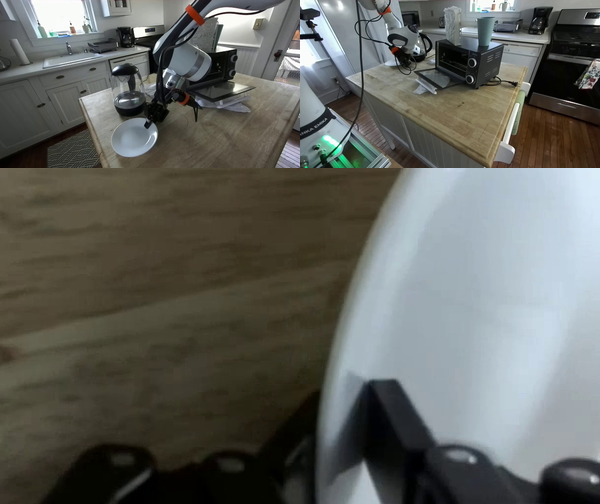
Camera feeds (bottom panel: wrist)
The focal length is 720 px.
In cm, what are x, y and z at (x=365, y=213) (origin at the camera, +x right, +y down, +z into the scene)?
(1.5, -2.8, 17.0)

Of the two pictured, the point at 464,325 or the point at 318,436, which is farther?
the point at 464,325

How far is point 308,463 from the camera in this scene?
128mm

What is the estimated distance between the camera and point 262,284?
152 millimetres

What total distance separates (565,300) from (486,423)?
4.3cm

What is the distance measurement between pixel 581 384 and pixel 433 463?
124mm

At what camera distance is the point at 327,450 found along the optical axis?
5.09 inches

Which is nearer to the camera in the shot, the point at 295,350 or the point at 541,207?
the point at 295,350

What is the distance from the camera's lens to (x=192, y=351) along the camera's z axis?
0.470 ft

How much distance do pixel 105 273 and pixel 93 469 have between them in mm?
34

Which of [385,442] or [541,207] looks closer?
[385,442]

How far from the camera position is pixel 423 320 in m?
0.187

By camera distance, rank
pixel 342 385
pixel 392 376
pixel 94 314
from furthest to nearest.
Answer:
pixel 392 376
pixel 342 385
pixel 94 314

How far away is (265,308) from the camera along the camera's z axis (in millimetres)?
155

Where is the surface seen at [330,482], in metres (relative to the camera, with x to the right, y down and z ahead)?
(0.005, 0.025, 0.123)

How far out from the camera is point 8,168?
10.7 centimetres

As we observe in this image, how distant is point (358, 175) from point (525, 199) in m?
0.055

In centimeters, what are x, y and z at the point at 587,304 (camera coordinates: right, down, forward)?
(8.5, -1.0, 22.8)

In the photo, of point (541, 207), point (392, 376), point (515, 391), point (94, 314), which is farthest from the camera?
point (515, 391)

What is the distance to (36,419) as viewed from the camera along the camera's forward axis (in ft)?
0.401

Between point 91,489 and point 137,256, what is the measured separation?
0.042 m

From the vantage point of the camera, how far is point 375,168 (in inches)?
6.59

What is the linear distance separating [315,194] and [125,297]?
0.050m
